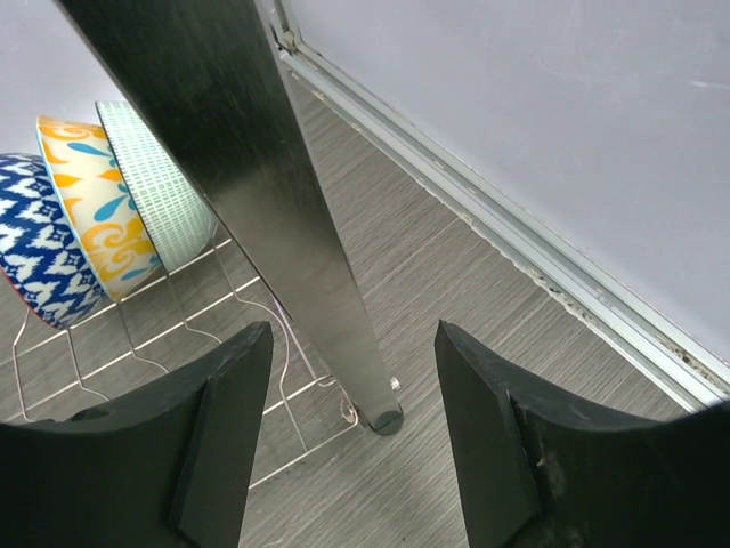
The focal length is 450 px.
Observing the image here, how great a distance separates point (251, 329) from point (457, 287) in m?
0.211

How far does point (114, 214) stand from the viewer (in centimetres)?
22.5

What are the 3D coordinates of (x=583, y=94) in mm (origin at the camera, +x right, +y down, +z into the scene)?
(134, -111, 266)

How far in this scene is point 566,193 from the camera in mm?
336

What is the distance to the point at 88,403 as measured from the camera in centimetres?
32.7

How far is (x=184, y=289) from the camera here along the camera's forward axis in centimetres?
35.5

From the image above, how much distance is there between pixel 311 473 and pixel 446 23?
32.3cm

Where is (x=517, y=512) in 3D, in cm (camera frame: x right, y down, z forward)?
(2.6, 3.8, 7.3)

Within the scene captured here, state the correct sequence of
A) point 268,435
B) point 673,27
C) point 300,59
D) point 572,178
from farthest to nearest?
point 300,59, point 572,178, point 268,435, point 673,27

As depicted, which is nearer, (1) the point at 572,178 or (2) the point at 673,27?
(2) the point at 673,27

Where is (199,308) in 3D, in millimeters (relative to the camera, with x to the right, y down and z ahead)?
(-124, 23, 345)

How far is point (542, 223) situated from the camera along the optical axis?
382 millimetres

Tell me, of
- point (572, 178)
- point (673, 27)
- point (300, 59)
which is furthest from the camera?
point (300, 59)

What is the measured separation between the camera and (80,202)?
218mm

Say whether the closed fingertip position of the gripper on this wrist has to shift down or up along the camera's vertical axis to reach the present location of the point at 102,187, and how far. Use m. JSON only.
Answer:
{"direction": "up", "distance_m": 0.064}

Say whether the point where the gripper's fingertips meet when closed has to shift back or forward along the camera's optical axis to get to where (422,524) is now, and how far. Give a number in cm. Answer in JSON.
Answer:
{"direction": "forward", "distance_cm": 11.1}

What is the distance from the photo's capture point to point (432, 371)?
0.976 ft

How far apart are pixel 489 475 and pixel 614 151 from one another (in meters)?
0.257

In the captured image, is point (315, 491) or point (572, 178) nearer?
point (315, 491)

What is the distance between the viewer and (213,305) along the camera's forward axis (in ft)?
1.132

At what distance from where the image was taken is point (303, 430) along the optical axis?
29.4cm

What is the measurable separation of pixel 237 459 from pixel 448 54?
1.083 feet

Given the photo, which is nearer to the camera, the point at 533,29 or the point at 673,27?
the point at 673,27

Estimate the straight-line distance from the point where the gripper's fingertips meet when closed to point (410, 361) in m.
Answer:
0.162

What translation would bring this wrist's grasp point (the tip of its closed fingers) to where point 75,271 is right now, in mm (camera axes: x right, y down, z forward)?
(-143, -22, 78)

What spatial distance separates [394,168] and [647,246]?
0.638 ft

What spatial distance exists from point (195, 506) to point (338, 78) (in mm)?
491
